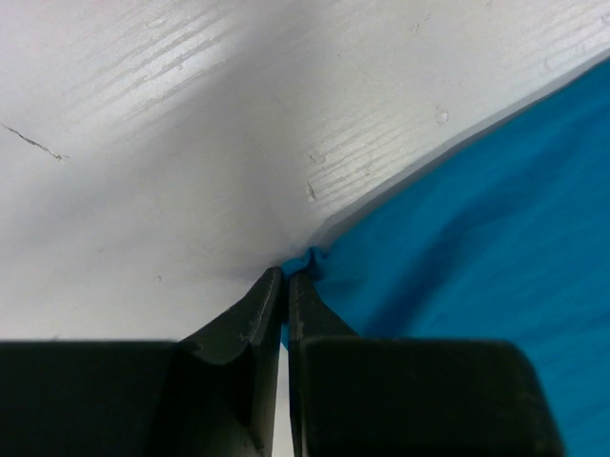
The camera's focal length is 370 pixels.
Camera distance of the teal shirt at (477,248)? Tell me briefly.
Looks like 15.0 cm.

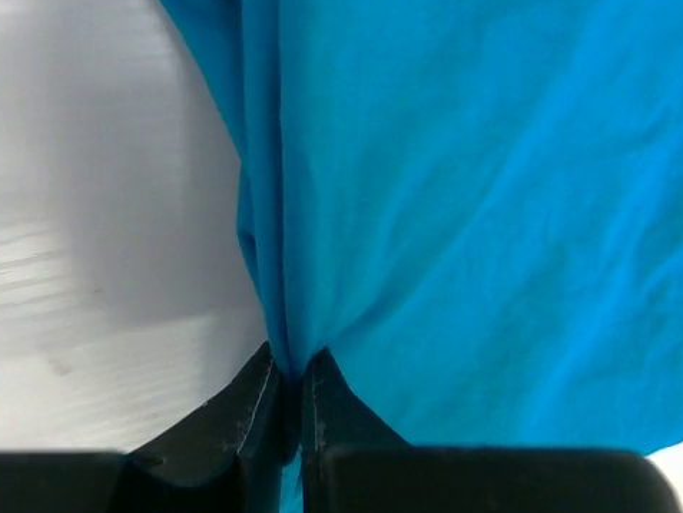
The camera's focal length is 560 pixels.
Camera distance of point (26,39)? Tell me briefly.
Looks like 11.4 cm.

